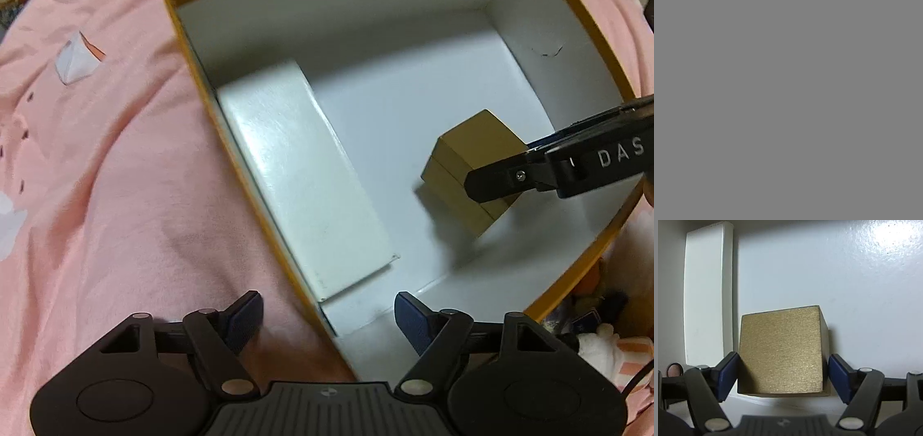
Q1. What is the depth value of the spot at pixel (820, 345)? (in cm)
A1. 12.9

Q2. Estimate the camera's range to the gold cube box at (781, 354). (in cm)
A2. 13.4

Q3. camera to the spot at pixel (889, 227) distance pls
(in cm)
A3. 16.8

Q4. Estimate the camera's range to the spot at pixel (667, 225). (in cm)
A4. 20.6

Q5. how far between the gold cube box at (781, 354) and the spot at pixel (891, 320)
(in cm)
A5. 9.9

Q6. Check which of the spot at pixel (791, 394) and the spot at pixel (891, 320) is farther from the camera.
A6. spot at pixel (891, 320)

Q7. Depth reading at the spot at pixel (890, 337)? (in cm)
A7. 17.6

